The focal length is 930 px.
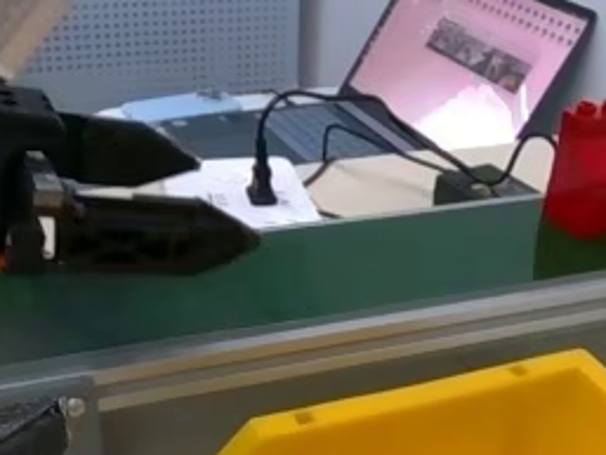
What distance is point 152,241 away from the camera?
32.5 centimetres

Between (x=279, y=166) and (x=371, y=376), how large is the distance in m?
0.282

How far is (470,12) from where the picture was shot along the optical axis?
1.238 m

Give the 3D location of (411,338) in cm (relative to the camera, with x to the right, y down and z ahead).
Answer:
(4.5, 4.7, 38.8)

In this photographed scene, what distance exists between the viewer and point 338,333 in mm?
371

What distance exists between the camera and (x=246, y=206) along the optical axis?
60.0 cm

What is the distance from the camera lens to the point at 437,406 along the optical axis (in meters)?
0.323

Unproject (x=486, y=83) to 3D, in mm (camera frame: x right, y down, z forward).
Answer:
(228, -176, 1184)

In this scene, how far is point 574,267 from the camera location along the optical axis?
433 millimetres

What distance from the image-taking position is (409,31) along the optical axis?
1.352 metres

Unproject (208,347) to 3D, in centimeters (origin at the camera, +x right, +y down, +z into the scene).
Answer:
(-3.6, 4.7, 35.4)

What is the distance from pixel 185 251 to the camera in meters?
0.328

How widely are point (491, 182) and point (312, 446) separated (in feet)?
1.229

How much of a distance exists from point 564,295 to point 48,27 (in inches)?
9.69

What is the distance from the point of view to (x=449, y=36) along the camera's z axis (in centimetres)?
127.0
